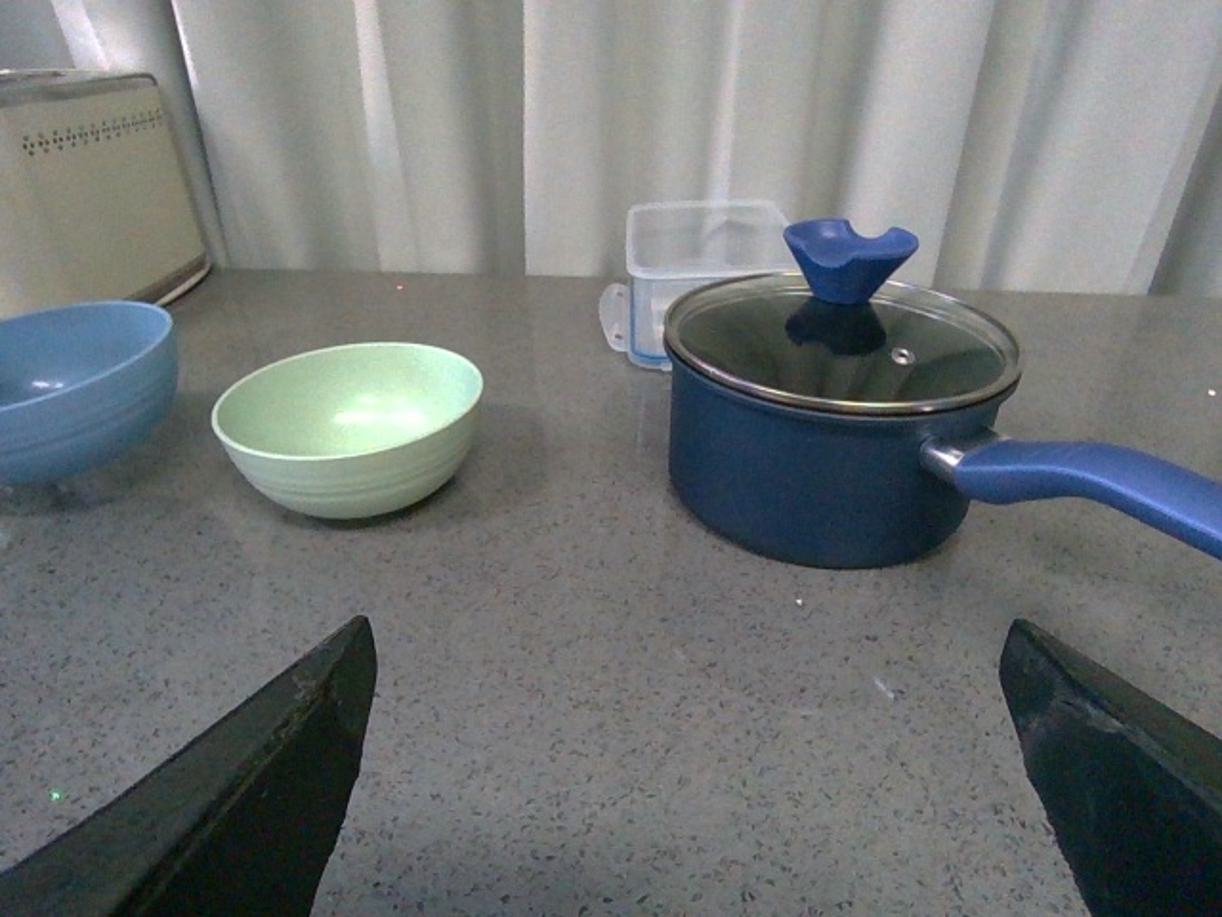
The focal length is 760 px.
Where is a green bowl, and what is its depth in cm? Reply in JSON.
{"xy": [350, 430], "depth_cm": 43.3}
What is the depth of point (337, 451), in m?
0.425
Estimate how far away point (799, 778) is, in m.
0.253
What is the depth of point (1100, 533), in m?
0.371
